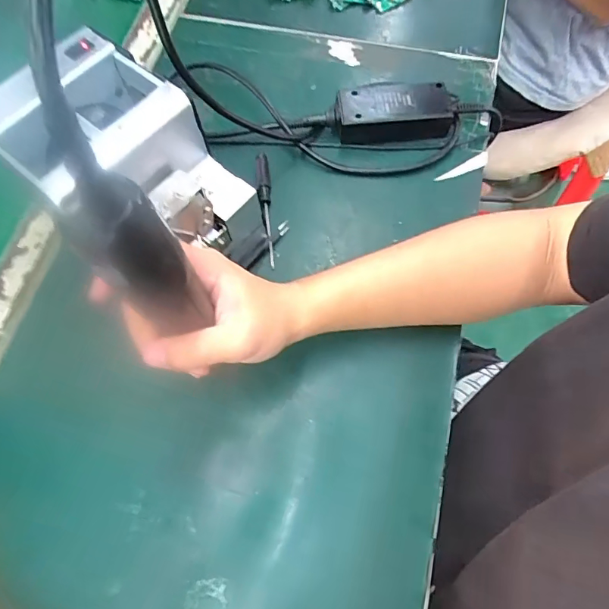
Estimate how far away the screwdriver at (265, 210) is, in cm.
45.0
